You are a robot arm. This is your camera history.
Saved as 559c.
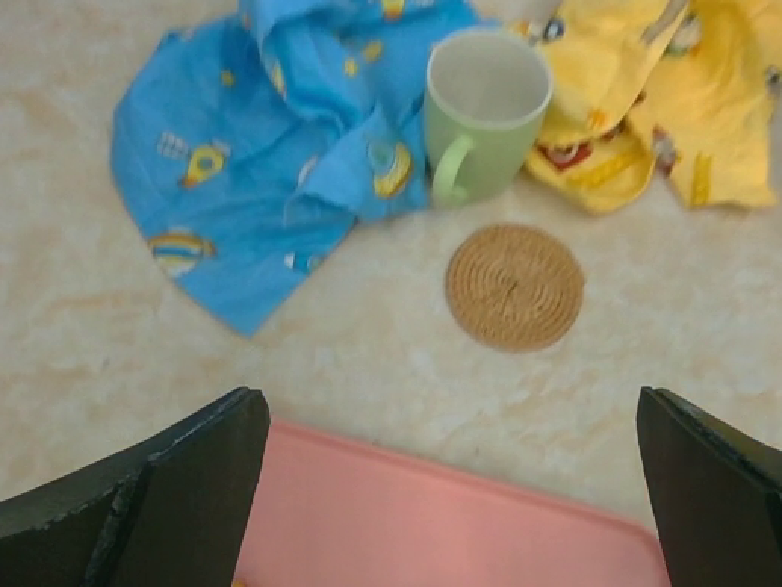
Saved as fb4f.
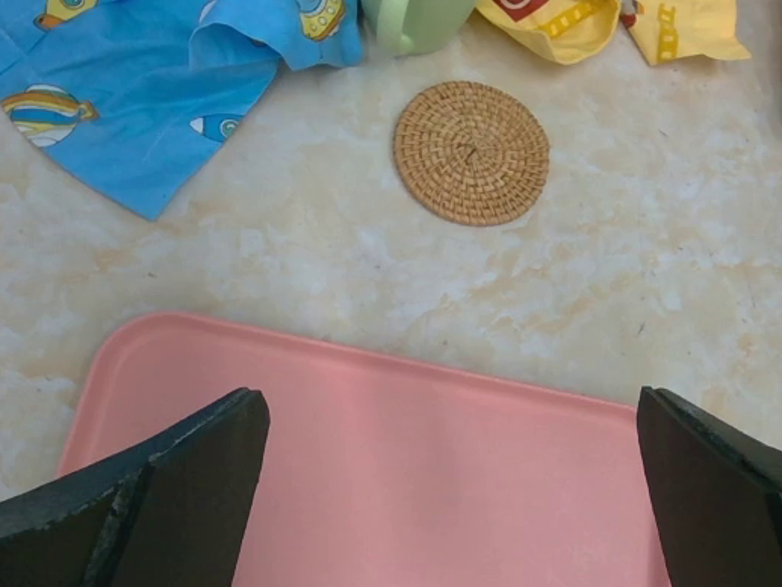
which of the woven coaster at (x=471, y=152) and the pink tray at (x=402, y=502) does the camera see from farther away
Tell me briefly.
The woven coaster, I'd say.
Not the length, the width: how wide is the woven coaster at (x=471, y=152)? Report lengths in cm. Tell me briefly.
roughly 9.7 cm
